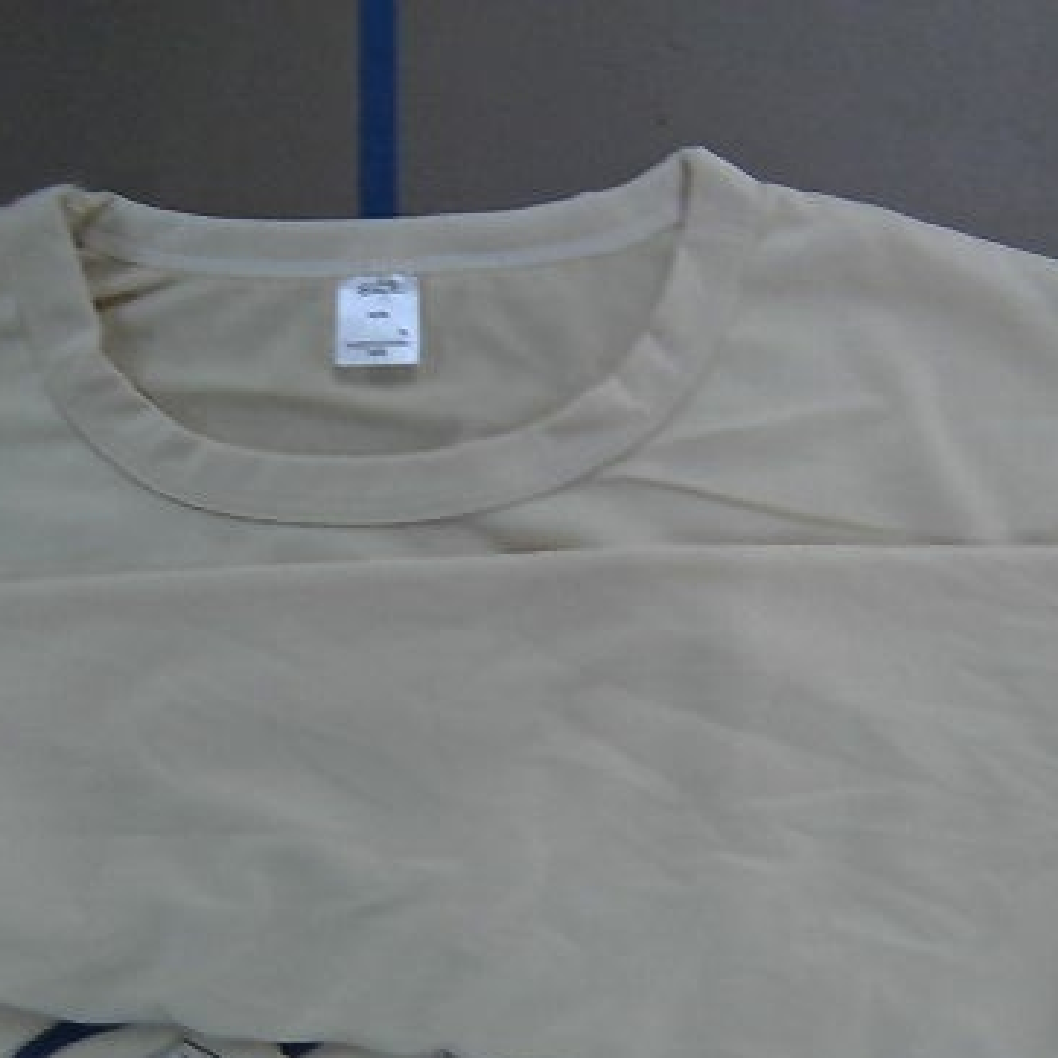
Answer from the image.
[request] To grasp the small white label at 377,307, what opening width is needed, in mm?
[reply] 21 mm.
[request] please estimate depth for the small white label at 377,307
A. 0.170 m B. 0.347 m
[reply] B
